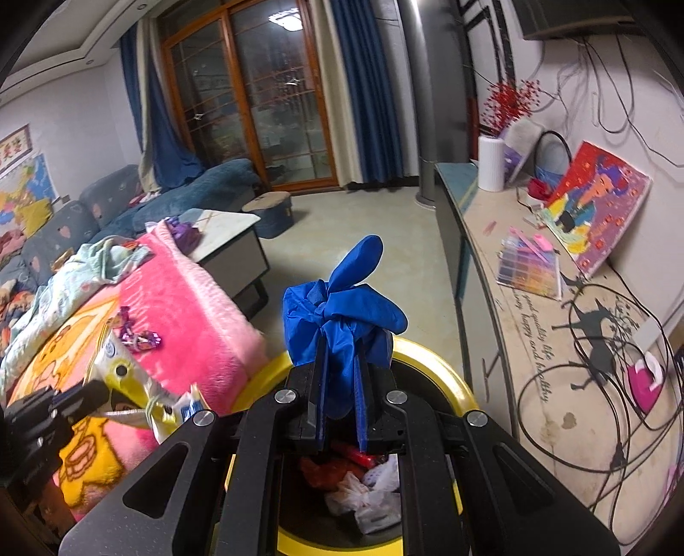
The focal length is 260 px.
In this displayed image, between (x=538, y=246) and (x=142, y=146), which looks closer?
(x=538, y=246)

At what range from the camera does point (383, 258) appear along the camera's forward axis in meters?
1.35

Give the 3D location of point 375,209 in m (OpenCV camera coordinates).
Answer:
(0.257, -0.515, 1.831)

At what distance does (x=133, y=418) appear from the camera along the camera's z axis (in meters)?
0.11

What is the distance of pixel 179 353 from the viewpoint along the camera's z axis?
10.87 inches

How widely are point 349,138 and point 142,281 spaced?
5.907 feet

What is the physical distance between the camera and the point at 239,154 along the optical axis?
7.723 feet

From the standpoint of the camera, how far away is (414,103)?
4.525 feet

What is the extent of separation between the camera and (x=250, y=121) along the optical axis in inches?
81.22

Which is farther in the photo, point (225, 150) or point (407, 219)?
point (225, 150)

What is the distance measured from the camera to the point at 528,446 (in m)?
0.21

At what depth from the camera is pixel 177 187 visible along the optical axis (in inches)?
76.95

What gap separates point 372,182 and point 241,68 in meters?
1.76

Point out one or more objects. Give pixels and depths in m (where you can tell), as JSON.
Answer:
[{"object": "blue rubber glove", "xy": [338, 312], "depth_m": 0.117}, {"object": "painting", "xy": [599, 214]}, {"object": "low table", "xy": [231, 240], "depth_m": 0.903}, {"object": "wrapper", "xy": [141, 385], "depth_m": 0.121}, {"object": "white vase", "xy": [492, 163], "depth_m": 0.729}, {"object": "TV bench", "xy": [569, 342]}]

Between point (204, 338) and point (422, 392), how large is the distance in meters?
0.28

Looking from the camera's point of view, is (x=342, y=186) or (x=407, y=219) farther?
(x=342, y=186)

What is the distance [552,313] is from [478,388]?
253mm

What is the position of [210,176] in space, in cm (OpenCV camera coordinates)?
(-105.5, -85.0, 182.8)
